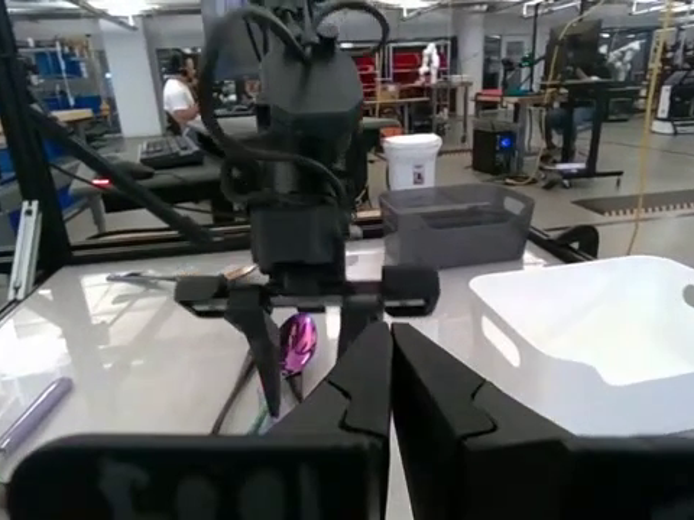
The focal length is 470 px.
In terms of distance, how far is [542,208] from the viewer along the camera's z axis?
3635mm

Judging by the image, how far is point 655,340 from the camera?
1.394ft

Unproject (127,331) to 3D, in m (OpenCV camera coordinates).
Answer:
(-0.238, 0.078, 0.510)

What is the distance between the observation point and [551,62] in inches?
163.74

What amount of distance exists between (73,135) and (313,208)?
0.519m

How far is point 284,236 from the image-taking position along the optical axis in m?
0.294

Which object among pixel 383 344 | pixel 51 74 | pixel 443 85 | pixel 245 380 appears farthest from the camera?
pixel 443 85

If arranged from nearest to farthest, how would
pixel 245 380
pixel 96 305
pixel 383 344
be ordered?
pixel 383 344 → pixel 245 380 → pixel 96 305

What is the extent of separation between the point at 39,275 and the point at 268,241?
54.1cm

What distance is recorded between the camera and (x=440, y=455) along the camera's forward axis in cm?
6.9

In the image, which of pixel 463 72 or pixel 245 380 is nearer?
pixel 245 380

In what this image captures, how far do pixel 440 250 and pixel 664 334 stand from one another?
267 millimetres

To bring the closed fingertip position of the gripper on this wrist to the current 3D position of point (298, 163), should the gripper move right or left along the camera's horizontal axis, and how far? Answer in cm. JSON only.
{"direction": "left", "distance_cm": 3.9}

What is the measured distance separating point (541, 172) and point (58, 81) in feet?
14.301

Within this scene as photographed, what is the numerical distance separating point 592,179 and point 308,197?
4703 millimetres

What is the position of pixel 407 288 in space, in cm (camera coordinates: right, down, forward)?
(4.1, 1.9, 32.7)

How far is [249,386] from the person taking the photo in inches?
16.14

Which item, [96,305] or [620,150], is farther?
[620,150]

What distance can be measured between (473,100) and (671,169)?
6.430 ft

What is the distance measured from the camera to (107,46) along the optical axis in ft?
12.959

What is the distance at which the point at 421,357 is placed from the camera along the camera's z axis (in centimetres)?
8.5

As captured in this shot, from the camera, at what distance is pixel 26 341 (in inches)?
19.70

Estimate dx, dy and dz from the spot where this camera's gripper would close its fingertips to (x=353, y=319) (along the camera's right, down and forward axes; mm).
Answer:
(-6, 21, 206)

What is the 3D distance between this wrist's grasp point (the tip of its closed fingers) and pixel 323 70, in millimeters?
227

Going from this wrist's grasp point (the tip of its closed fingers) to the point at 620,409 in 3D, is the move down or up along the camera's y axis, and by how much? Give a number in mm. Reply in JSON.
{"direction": "down", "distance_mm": 80}

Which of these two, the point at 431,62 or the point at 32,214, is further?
the point at 431,62

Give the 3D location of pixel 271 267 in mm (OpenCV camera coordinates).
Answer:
(-49, 5, 308)
